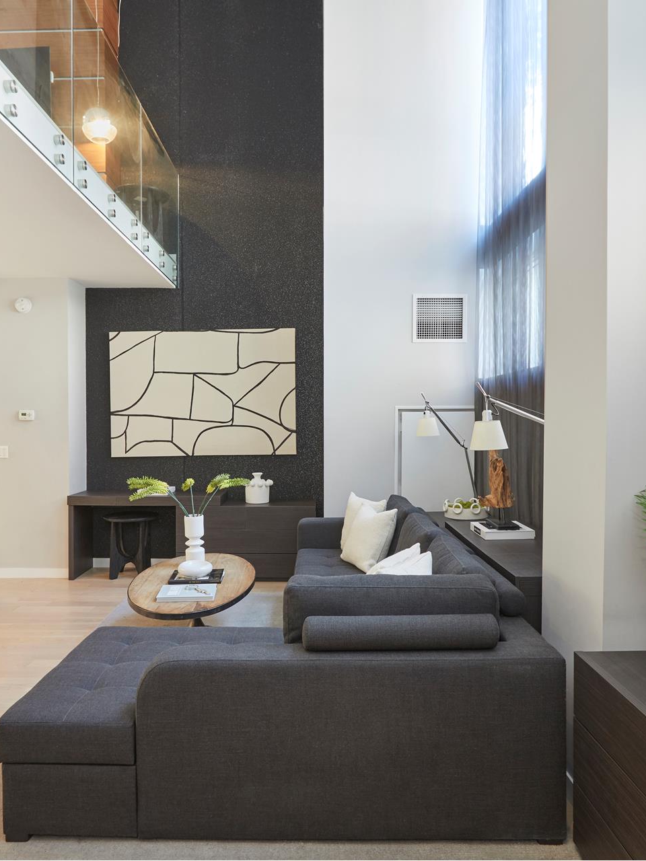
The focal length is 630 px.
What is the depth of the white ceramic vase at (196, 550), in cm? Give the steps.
Edge pixels: (201, 514), (193, 579)
True size ≈ 39.7 cm
Size in the image = √((201 − 193)² + (579 − 514)²) = 65 px
Distance = focal length × true size / size in the image = 630 × 39.7 / 65 = 384.8 cm
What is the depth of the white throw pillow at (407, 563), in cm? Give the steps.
Edge pixels: (380, 573), (432, 572)
True size ≈ 23.1 cm
Size in the image = √((432 − 380)² + (573 − 572)²) = 52 px
Distance = focal length × true size / size in the image = 630 × 23.1 / 52 = 279.9 cm
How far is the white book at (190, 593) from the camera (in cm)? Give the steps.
Edge pixels: (157, 593), (216, 592)
True size ≈ 32.6 cm
Size in the image = √((216 − 157)² + (593 − 592)²) = 59 px
Distance = focal length × true size / size in the image = 630 × 32.6 / 59 = 348.1 cm
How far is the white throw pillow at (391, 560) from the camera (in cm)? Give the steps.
Edge pixels: (366, 573), (420, 549)
True size ≈ 28.9 cm
Size in the image = √((420 − 366)² + (573 − 549)²) = 59 px
Distance = focal length × true size / size in the image = 630 × 28.9 / 59 = 308.6 cm
